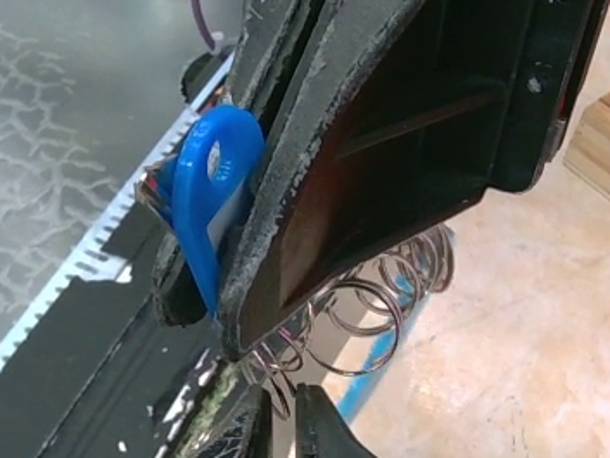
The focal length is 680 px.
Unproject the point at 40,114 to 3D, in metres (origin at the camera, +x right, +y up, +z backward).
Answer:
(-0.201, 0.086, -0.526)

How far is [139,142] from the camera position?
20.11 inches

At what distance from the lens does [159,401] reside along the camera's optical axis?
1.282ft

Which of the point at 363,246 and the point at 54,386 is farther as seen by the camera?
the point at 54,386

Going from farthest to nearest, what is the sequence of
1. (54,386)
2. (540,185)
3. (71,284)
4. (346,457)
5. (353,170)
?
(540,185), (71,284), (54,386), (353,170), (346,457)

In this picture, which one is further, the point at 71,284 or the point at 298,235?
the point at 71,284

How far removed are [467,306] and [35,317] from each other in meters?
0.273

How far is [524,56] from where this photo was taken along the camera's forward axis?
137 millimetres

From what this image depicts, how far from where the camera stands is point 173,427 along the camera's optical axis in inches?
15.03

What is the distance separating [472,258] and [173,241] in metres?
0.374

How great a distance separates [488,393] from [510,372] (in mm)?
20

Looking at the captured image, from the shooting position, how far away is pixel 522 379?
1.307 ft

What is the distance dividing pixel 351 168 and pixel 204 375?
30.8 centimetres

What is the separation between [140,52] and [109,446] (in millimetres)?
332

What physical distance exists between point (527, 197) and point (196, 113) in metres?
0.253

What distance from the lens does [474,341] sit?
0.414 meters

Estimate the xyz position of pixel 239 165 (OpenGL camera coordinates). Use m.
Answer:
(-0.009, 0.009, -0.097)

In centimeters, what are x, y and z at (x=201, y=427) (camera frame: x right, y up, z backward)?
(-6.1, -11.7, -38.7)

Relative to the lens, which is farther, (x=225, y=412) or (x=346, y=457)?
(x=225, y=412)

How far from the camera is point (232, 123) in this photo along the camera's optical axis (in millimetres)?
93

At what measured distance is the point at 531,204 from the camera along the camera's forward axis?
477 millimetres

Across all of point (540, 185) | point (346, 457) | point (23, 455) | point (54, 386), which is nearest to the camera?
point (346, 457)

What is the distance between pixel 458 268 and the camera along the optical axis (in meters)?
0.446
